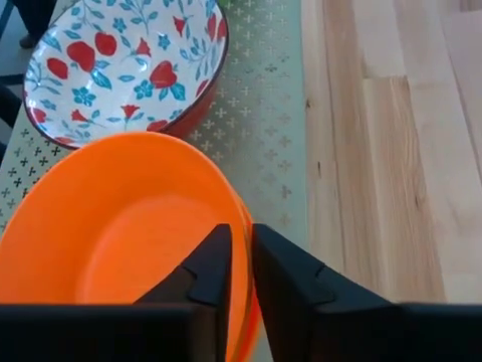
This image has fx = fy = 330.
the orange bowl at pixel (x=111, y=241) left/right of gripper:
left
gripper approach distance the orange bowl at pixel (x=111, y=241):
0.037 meters
